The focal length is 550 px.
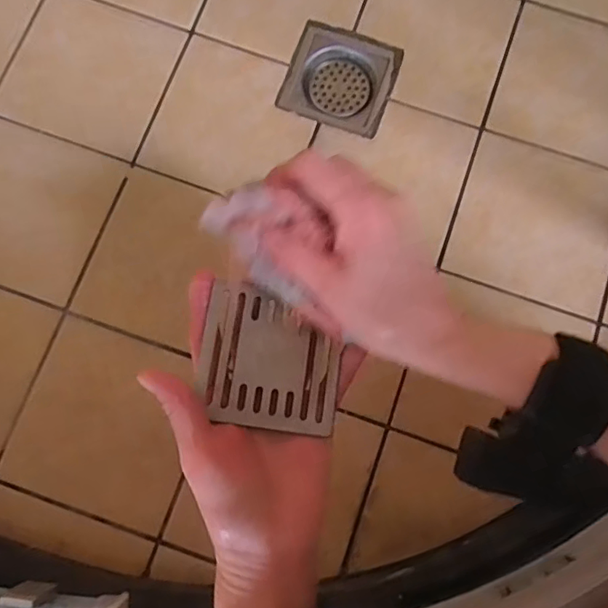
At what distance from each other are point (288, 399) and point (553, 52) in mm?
447

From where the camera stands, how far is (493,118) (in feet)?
1.73

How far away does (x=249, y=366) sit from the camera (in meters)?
0.31

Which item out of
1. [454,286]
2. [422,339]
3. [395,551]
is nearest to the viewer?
[422,339]

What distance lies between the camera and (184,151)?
20.33 inches

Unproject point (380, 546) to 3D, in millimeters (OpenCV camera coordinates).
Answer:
(63, 198, 451)

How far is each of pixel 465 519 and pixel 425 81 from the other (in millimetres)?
402

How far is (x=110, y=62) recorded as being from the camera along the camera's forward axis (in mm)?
533

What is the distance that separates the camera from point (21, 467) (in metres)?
0.46

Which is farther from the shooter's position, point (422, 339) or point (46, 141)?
point (46, 141)

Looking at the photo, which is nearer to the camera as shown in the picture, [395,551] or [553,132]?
[395,551]

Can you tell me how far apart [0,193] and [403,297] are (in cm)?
40.6

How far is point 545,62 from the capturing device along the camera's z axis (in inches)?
20.88

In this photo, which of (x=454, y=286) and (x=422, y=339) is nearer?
(x=422, y=339)

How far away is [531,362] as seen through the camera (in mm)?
267

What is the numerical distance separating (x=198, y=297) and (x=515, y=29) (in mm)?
444

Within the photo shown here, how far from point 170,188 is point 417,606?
15.72 inches

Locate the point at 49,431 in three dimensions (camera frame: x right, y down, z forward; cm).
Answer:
(-21.5, 10.8, 46.6)

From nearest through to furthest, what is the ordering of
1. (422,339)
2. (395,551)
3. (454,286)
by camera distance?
(422,339)
(395,551)
(454,286)

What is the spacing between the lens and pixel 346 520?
17.92 inches

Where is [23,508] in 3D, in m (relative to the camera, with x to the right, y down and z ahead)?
(-0.229, 0.167, 0.449)

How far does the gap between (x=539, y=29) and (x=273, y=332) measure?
0.44 meters

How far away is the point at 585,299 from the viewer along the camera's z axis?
494 mm
